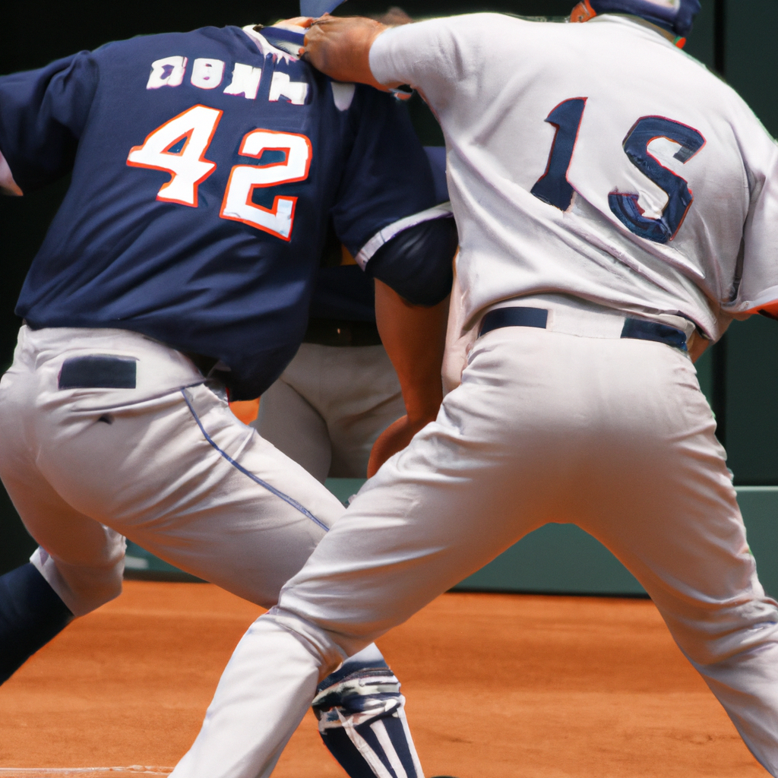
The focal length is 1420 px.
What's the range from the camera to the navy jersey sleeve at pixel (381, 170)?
2.52 metres

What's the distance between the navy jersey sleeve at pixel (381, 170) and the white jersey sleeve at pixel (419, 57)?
0.28 metres

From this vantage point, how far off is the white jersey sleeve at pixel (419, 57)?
2.29 metres

